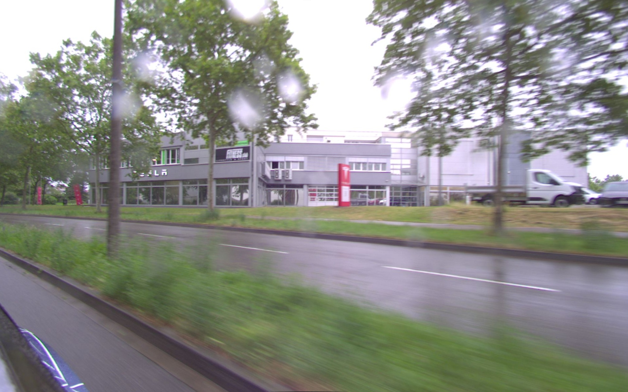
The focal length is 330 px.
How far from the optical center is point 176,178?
37.0 meters

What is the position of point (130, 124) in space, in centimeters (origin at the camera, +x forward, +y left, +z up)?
(2531, 1387, 530)

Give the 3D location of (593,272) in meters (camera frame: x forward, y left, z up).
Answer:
(7.46, -6.50, -1.74)

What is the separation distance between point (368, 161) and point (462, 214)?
27.0 metres

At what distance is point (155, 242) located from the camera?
1184 centimetres

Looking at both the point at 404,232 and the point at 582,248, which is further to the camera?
the point at 404,232

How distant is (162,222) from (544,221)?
19.5 metres

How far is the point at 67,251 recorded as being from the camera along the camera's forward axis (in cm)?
795

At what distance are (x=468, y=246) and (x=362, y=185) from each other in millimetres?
34342

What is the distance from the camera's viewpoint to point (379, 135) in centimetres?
4611

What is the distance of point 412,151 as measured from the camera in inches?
1830

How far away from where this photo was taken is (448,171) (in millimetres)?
43644

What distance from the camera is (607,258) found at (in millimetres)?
7005

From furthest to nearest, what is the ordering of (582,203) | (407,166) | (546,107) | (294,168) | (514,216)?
1. (407,166)
2. (294,168)
3. (582,203)
4. (514,216)
5. (546,107)

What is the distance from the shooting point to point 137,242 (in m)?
7.80

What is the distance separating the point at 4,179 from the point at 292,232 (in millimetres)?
46694

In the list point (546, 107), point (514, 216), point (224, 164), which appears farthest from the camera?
point (224, 164)

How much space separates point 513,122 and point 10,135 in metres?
41.6

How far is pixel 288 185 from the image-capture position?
140ft

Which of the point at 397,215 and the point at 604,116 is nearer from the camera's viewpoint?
the point at 604,116

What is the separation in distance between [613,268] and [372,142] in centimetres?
4314

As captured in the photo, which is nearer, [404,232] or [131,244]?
[131,244]

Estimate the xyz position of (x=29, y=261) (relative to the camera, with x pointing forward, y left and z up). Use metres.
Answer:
(7.35, 6.29, -1.46)
